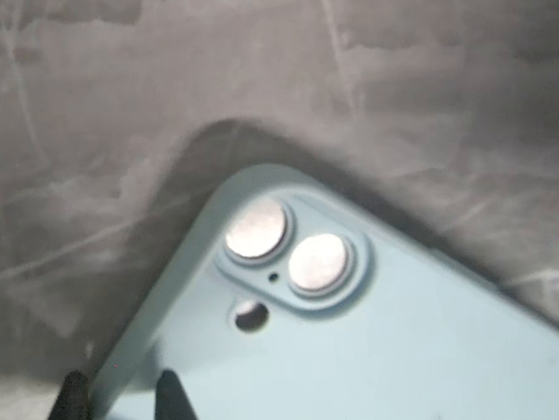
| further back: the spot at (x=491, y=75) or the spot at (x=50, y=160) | spot at (x=491, y=75) |
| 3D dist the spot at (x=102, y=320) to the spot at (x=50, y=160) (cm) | 3.7 |
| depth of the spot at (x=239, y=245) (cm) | 9.8 |
